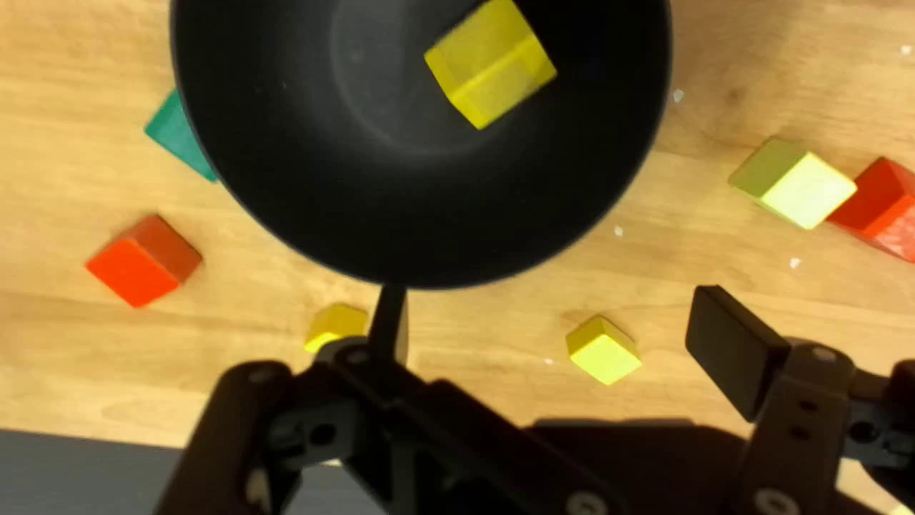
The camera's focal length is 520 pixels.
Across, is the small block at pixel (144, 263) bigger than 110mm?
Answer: No
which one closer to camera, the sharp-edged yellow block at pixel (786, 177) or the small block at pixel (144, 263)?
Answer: The sharp-edged yellow block
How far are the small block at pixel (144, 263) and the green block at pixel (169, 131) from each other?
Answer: Around 82mm
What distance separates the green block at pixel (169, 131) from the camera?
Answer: Around 232mm
